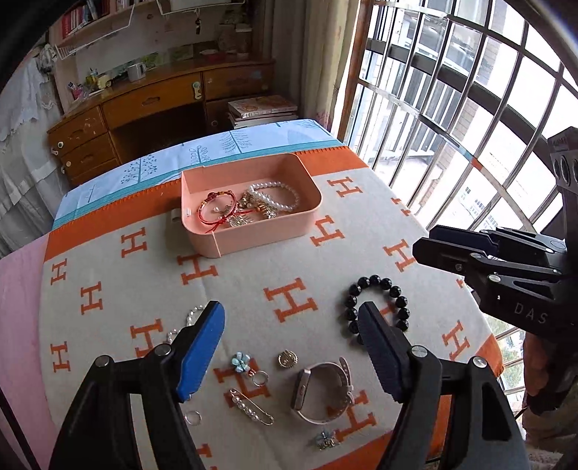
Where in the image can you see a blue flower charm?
[241,361]

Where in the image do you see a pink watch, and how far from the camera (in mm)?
(323, 392), 188 mm

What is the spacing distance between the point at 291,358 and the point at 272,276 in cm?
9.8

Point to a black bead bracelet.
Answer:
[378, 292]

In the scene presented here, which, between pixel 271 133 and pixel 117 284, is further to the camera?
pixel 271 133

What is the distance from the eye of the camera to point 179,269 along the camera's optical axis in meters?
0.26

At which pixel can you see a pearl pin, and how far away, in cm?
(251, 406), 17.4 cm

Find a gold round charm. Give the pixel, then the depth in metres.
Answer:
[286, 359], 0.204 metres

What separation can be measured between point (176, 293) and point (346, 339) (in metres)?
0.20

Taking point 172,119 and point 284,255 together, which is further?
point 172,119

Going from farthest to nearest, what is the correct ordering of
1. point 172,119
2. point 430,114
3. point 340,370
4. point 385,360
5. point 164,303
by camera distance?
point 172,119, point 430,114, point 164,303, point 340,370, point 385,360

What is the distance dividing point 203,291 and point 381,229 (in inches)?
10.27

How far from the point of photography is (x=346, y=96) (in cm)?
84.4

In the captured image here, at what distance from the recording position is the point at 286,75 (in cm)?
87.8

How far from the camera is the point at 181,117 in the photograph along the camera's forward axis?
1143 mm

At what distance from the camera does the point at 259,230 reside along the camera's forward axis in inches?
10.45

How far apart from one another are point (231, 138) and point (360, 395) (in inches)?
19.89

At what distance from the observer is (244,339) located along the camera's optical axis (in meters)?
0.22

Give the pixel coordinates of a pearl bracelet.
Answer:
(278, 196)

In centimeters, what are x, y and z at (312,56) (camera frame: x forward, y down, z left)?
(59.8, -61.4, -7.9)

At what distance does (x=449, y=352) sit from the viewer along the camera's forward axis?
0.688ft

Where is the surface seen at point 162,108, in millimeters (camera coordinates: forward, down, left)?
(812, -596, 581)

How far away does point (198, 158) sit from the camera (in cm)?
40.3
